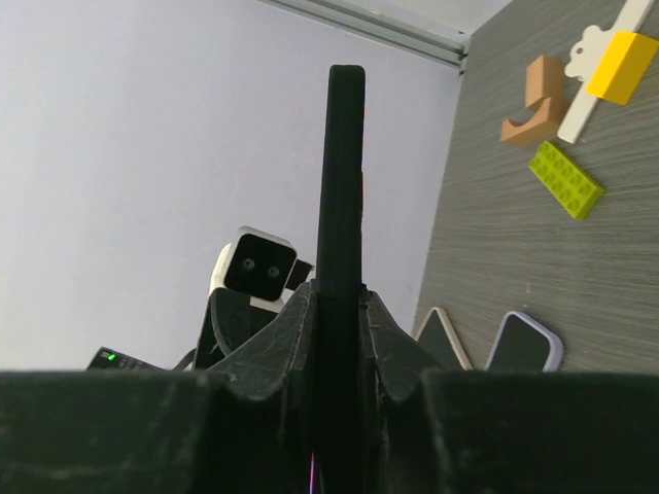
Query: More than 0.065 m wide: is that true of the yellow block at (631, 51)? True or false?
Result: false
